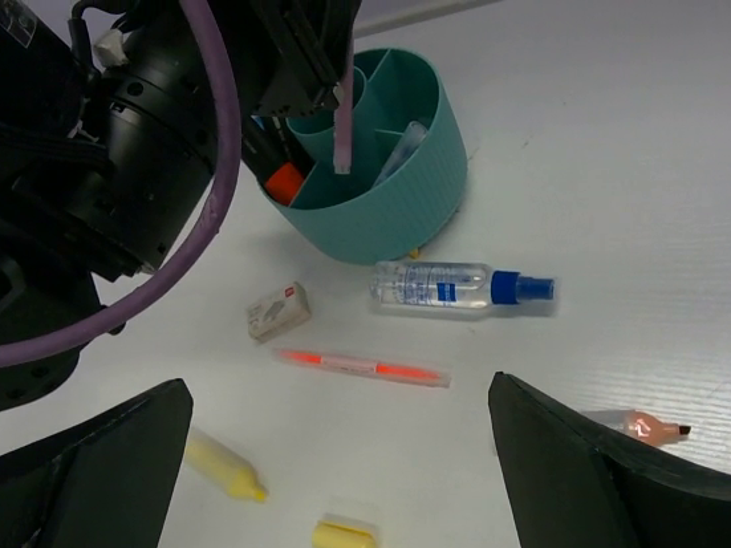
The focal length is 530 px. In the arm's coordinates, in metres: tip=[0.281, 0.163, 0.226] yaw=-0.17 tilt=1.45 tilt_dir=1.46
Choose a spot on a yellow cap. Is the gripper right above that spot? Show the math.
Yellow cap: at (346, 546)
Spot straight below the gripper: (507, 520)
Error right in the image ≈ -0.095 m
Error up in the image ≈ -0.009 m
Image right, in the arm's axes = (cos(yaw), sin(yaw)) = (cos(-0.17), sin(-0.17)) = (0.986, -0.169)
Image up, in the arm's axes = (-sin(yaw), cos(yaw)) = (0.169, 0.986)
Move = error right · image right + error up · image up = -0.095 · (0.986, -0.169) + (-0.009) · (0.169, 0.986) = (-0.095, 0.007) m
Goal = tip + move = (0.281, 0.163) + (-0.095, 0.007) = (0.186, 0.170) m
Length of the move = √((-0.095)² + 0.007²) = 0.095 m
Lined up (within 0.02 m)? 0.095 ≥ 0.02, so no
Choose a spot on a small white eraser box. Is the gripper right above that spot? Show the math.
Small white eraser box: at (279, 309)
Spot straight below the gripper: (507, 520)
Error right in the image ≈ -0.153 m
Error up in the image ≈ 0.175 m
Image right, in the arm's axes = (cos(yaw), sin(yaw)) = (cos(-0.17), sin(-0.17)) = (0.986, -0.169)
Image up, in the arm's axes = (-sin(yaw), cos(yaw)) = (0.169, 0.986)
Move = error right · image right + error up · image up = -0.153 · (0.986, -0.169) + 0.175 · (0.169, 0.986) = (-0.121, 0.198) m
Goal = tip + move = (0.281, 0.163) + (-0.121, 0.198) = (0.160, 0.361) m
Length of the move = √((-0.121)² + 0.198²) = 0.232 m
Lined up (within 0.02 m)? 0.232 ≥ 0.02, so no
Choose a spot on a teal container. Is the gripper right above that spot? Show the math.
Teal container: at (427, 186)
Spot straight below the gripper: (507, 520)
Error right in the image ≈ -0.003 m
Error up in the image ≈ 0.201 m
Image right, in the arm's axes = (cos(yaw), sin(yaw)) = (cos(-0.17), sin(-0.17)) = (0.986, -0.169)
Image up, in the arm's axes = (-sin(yaw), cos(yaw)) = (0.169, 0.986)
Move = error right · image right + error up · image up = -0.003 · (0.986, -0.169) + 0.201 · (0.169, 0.986) = (0.031, 0.199) m
Goal = tip + move = (0.281, 0.163) + (0.031, 0.199) = (0.312, 0.362) m
Length of the move = √(0.031² + 0.199²) = 0.201 m
Lined up (within 0.02 m)? 0.201 ≥ 0.02, so no
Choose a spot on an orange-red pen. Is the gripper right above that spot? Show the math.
Orange-red pen: at (361, 365)
Spot straight below the gripper: (507, 520)
Error right in the image ≈ -0.087 m
Error up in the image ≈ 0.117 m
Image right, in the arm's axes = (cos(yaw), sin(yaw)) = (cos(-0.17), sin(-0.17)) = (0.986, -0.169)
Image up, in the arm's axes = (-sin(yaw), cos(yaw)) = (0.169, 0.986)
Move = error right · image right + error up · image up = -0.087 · (0.986, -0.169) + 0.117 · (0.169, 0.986) = (-0.066, 0.130) m
Goal = tip + move = (0.281, 0.163) + (-0.066, 0.130) = (0.215, 0.293) m
Length of the move = √((-0.066)² + 0.130²) = 0.146 m
Lined up (within 0.02 m)? 0.146 ≥ 0.02, so no
